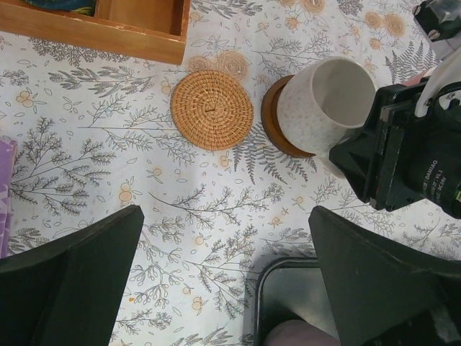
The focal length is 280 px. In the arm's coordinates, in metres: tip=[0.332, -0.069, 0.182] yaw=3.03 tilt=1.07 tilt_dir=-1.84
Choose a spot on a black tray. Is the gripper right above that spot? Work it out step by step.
Black tray: pixel (290, 288)
Going straight down, the gripper lands at: (185, 218)
Gap right in the picture ≈ 0.126 m
Gap up in the picture ≈ -0.081 m
Picture right, in the arm's axes = (cos(yaw), sin(yaw)) = (cos(3.03), sin(3.03)) = (-0.994, 0.111)
Picture up, in the arm's axes = (-sin(yaw), cos(yaw)) = (-0.111, -0.994)
Move = gap right × picture right + gap up × picture up = 0.126 × (-0.994, 0.111) + (-0.081) × (-0.111, -0.994) = (-0.116, 0.095) m
Target = tip + move = (0.332, -0.069) + (-0.116, 0.095) = (0.216, 0.026) m
Distance to move = √((-0.116)² + 0.095²) = 0.150 m
Lined up (within 0.02 m)? 0.150 ≥ 0.02, so no
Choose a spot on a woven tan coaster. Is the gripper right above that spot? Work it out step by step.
Woven tan coaster: pixel (212, 108)
Going straight down, the gripper lands at: (185, 218)
Gap right in the picture ≈ 0.027 m
Gap up in the picture ≈ 0.130 m
Picture right, in the arm's axes = (cos(yaw), sin(yaw)) = (cos(3.03), sin(3.03)) = (-0.994, 0.111)
Picture up, in the arm's axes = (-sin(yaw), cos(yaw)) = (-0.111, -0.994)
Move = gap right × picture right + gap up × picture up = 0.027 × (-0.994, 0.111) + 0.130 × (-0.111, -0.994) = (-0.041, -0.126) m
Target = tip + move = (0.332, -0.069) + (-0.041, -0.126) = (0.291, -0.195) m
Distance to move = √((-0.041)² + (-0.126)²) = 0.133 m
Lined up (within 0.02 m)? 0.133 ≥ 0.02, so no
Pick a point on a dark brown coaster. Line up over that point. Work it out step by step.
Dark brown coaster: pixel (269, 119)
Going straight down, the gripper lands at: (185, 218)
Gap right in the picture ≈ 0.098 m
Gap up in the picture ≈ 0.122 m
Picture right, in the arm's axes = (cos(yaw), sin(yaw)) = (cos(3.03), sin(3.03)) = (-0.994, 0.111)
Picture up, in the arm's axes = (-sin(yaw), cos(yaw)) = (-0.111, -0.994)
Move = gap right × picture right + gap up × picture up = 0.098 × (-0.994, 0.111) + 0.122 × (-0.111, -0.994) = (-0.111, -0.110) m
Target = tip + move = (0.332, -0.069) + (-0.111, -0.110) = (0.221, -0.179) m
Distance to move = √((-0.111)² + (-0.110)²) = 0.156 m
Lined up before moving (within 0.02 m)? 0.156 ≥ 0.02, so no
